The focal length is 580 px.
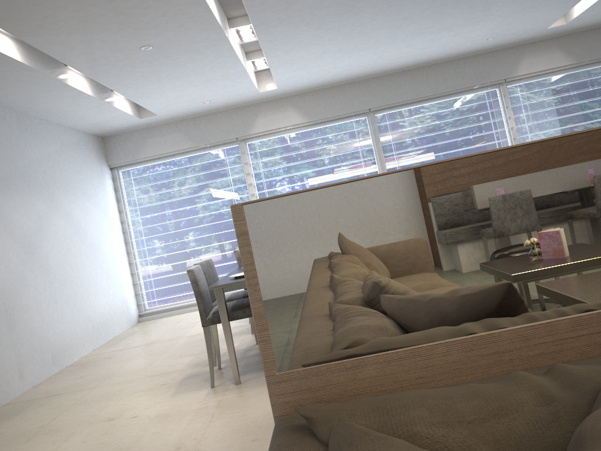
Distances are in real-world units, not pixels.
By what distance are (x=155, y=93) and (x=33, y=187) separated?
152 centimetres

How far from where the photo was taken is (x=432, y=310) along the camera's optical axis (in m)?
1.07

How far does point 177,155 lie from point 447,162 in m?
6.91

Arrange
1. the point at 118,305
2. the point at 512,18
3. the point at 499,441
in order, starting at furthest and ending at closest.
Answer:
the point at 118,305 > the point at 512,18 > the point at 499,441

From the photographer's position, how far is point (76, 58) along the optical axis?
14.4 feet

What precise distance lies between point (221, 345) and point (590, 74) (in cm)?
590

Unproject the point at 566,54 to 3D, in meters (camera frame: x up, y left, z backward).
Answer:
(2.18, -3.39, -7.33)

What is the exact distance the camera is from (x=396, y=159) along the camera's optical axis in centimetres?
763

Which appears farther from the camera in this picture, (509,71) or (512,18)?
(509,71)

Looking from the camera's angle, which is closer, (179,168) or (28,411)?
(28,411)

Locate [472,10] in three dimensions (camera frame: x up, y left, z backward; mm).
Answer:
(2022, -1618, -5374)

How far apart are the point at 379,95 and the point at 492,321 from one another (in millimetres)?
6685

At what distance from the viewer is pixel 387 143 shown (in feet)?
25.0

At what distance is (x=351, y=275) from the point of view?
1.08 meters

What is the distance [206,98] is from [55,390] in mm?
3523

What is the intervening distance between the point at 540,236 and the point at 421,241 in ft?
0.70

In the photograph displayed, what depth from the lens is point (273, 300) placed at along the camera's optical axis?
109 centimetres

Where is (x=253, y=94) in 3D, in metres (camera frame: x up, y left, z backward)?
(1.60, 0.58, -6.98)

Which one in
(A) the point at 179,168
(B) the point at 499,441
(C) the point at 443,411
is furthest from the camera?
(A) the point at 179,168

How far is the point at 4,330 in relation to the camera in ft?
15.3

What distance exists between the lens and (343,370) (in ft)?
3.55

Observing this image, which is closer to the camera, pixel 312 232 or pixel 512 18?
pixel 312 232

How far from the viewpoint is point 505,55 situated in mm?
7369
